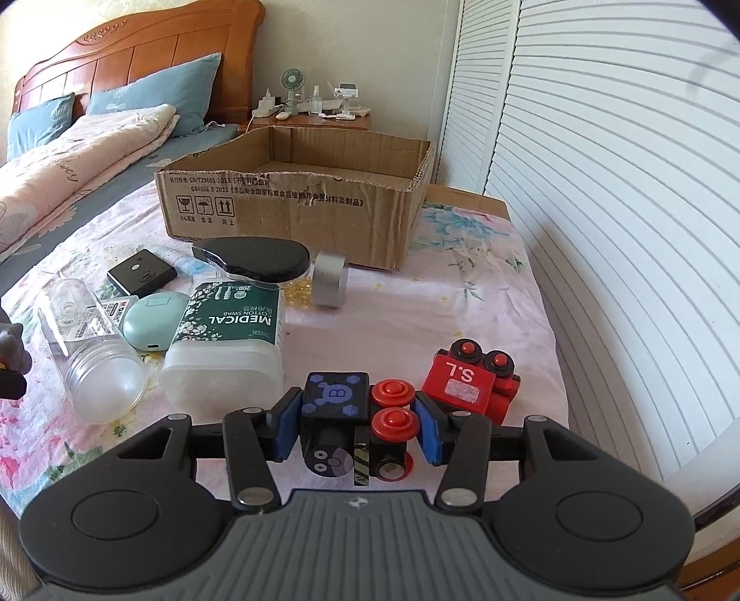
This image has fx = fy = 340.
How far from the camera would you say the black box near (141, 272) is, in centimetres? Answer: ~26 centimetres
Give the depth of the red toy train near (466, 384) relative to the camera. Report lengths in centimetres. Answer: ~17 centimetres
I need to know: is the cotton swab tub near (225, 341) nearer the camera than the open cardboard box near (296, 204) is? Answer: yes
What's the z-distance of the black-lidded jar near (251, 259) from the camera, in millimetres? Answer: ~202 millimetres
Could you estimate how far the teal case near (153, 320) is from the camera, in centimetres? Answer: ~20 centimetres
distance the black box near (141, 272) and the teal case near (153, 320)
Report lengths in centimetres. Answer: ~9 centimetres
